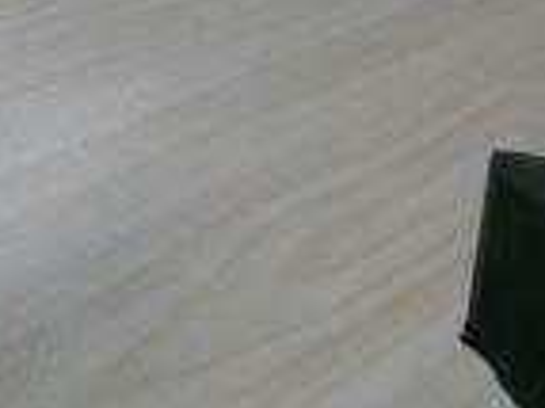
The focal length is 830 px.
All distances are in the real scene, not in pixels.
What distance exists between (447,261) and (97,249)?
89 millimetres

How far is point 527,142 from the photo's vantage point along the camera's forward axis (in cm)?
24.7

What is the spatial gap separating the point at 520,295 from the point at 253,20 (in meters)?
0.131

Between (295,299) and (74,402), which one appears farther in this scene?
(295,299)

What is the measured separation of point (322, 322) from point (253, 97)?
0.055 m

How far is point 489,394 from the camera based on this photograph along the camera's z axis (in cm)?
19.3

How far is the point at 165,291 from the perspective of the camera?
0.158 metres

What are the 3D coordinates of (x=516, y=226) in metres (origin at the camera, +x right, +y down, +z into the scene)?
(0.025, 0.002, 0.094)

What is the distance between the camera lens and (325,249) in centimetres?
18.6

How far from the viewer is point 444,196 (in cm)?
21.6

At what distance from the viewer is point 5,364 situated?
0.441ft

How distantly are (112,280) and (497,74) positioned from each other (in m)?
0.149

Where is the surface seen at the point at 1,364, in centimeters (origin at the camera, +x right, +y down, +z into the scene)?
(-4.5, 2.7, 13.4)

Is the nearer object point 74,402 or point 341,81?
point 74,402

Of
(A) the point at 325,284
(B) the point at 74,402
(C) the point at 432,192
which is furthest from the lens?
(C) the point at 432,192

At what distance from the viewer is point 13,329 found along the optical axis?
137 mm

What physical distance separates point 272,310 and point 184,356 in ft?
0.077

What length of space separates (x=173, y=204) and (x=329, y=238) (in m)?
0.038

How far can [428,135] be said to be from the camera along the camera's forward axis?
22.4 centimetres

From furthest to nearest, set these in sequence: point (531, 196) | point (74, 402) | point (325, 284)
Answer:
point (325, 284)
point (74, 402)
point (531, 196)

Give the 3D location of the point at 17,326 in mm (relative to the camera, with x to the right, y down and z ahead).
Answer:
(-44, 21, 138)

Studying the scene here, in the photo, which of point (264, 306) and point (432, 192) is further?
point (432, 192)

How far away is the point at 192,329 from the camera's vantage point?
0.517ft
